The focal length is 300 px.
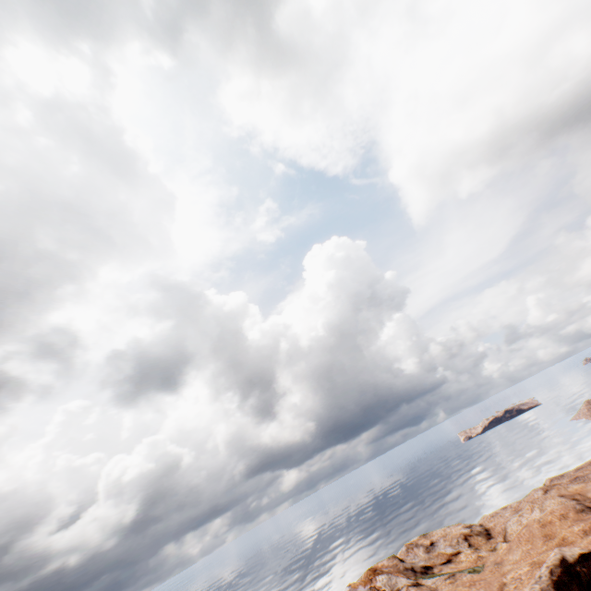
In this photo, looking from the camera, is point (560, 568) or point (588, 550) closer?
point (560, 568)

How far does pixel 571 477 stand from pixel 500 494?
46390 millimetres

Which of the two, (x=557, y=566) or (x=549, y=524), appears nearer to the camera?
(x=557, y=566)

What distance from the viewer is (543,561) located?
18.0 meters

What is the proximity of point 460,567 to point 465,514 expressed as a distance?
61055 millimetres

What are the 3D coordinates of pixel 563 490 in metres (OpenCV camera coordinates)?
(31.92, 23.24, 35.16)

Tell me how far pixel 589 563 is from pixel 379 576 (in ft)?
46.0

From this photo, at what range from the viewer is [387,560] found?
28.1 metres

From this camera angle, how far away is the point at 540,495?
35562 millimetres

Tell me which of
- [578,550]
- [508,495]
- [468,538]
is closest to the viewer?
[578,550]

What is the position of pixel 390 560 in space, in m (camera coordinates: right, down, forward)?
(8.99, 25.23, 28.08)

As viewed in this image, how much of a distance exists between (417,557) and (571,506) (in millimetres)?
16002

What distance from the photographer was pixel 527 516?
3350 centimetres

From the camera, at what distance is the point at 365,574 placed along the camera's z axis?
1042 inches

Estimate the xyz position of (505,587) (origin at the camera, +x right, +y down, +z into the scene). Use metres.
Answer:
(12.63, 17.57, 17.77)

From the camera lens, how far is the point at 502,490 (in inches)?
3019

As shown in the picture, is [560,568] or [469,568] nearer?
[560,568]

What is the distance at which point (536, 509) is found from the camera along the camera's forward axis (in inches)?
1321

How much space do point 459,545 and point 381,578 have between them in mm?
17920

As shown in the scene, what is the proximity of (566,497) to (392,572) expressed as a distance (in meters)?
22.8

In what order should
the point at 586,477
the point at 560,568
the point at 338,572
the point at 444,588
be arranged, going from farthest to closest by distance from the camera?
the point at 338,572 > the point at 586,477 > the point at 444,588 > the point at 560,568

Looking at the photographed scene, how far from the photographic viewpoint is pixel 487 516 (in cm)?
4197

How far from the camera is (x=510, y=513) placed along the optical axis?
36562mm
